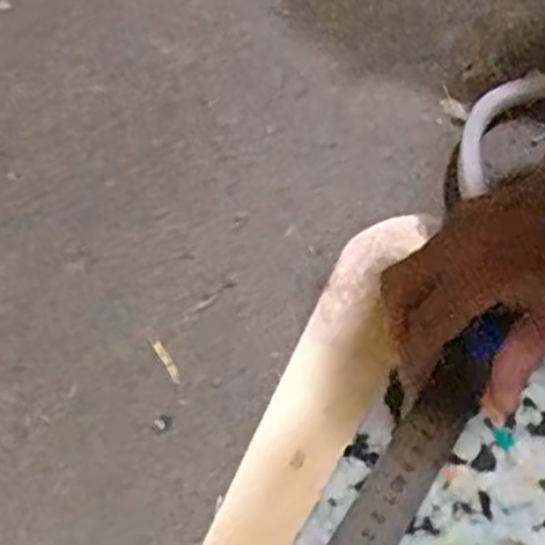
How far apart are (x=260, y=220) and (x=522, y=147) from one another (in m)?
0.197

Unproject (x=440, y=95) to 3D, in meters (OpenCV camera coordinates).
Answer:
(0.130, -0.136, 0.623)

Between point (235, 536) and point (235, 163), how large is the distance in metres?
0.268

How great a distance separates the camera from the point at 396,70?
2.103 feet

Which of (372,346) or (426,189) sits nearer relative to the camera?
(372,346)

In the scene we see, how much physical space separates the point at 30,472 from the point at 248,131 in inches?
11.09

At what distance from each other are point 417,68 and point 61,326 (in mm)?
332

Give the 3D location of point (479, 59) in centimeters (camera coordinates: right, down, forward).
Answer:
(16.5, -16.9, 63.9)

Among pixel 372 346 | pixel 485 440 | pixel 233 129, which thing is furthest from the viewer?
pixel 233 129

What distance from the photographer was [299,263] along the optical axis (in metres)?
0.546

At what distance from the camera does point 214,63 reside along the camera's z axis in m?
0.651

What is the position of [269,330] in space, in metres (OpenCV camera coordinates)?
(-0.001, 0.037, 0.518)

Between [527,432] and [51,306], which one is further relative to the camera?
[51,306]

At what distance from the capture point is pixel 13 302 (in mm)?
534

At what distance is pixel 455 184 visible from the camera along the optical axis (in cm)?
56.7

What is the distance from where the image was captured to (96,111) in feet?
2.039

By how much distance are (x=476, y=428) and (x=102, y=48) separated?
0.419 meters

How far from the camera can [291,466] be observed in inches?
17.99

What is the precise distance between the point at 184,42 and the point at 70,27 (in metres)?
0.093

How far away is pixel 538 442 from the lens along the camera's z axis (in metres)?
0.415

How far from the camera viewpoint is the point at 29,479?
0.472 metres

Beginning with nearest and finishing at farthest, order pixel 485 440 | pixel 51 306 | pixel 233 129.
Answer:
pixel 485 440 → pixel 51 306 → pixel 233 129

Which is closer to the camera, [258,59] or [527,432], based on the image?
[527,432]
